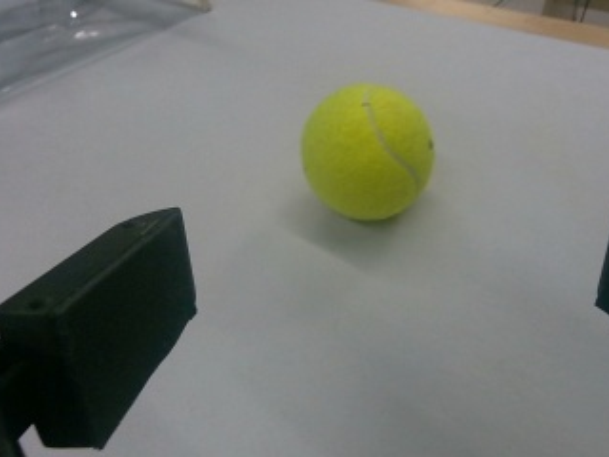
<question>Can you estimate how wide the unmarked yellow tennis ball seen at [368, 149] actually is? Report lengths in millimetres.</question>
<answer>62 millimetres</answer>
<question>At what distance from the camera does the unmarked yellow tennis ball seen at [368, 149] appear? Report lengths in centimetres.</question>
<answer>17.6 centimetres</answer>
